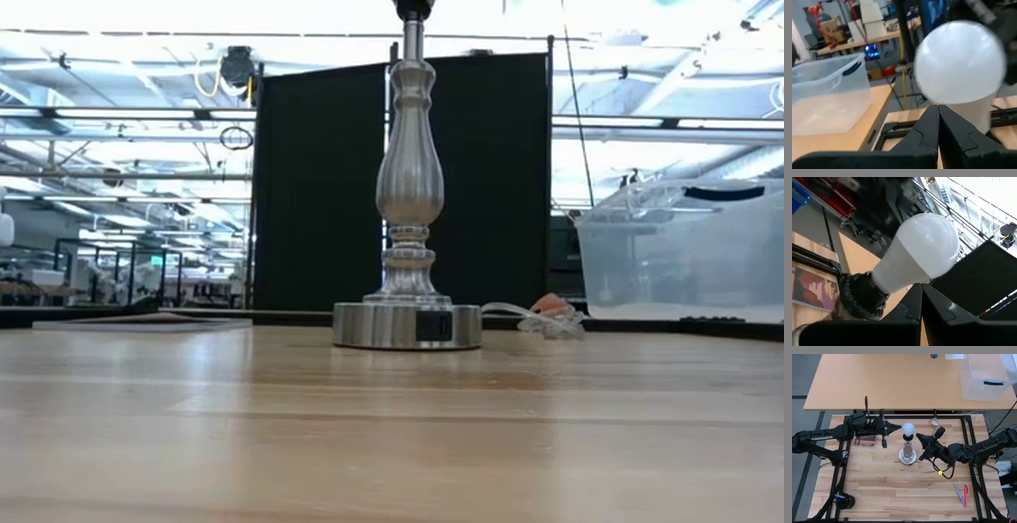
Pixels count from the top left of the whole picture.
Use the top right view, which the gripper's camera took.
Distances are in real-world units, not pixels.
straight-line distance the spot at (875, 36) to the spot at (851, 132) = 174 centimetres.
dist the spot at (970, 149) to the spot at (817, 11) = 271 centimetres.
distance between the spot at (798, 1) and the spot at (908, 52) = 516 centimetres.
